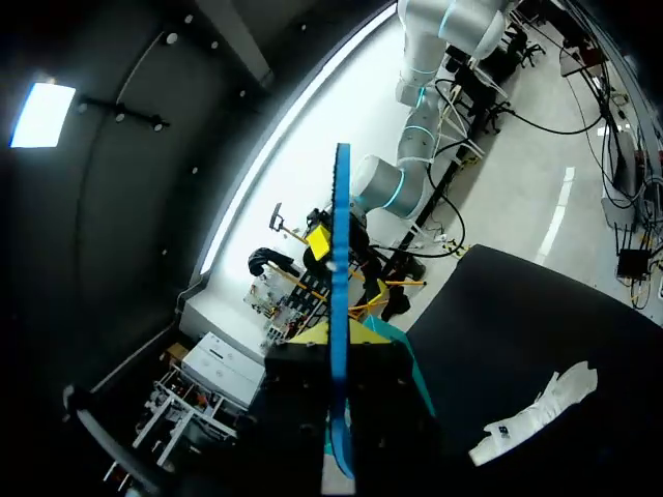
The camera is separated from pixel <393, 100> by 2.81 meters.
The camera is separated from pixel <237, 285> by 3.47 meters.
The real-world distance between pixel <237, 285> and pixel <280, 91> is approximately 3.23 meters.
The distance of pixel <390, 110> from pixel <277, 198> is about 2.20 meters.
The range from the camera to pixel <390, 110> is 2.84 meters.
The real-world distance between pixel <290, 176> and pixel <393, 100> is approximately 2.00 meters.
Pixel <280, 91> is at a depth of 2.57 meters.
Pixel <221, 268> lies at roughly 3.45 meters from the camera.
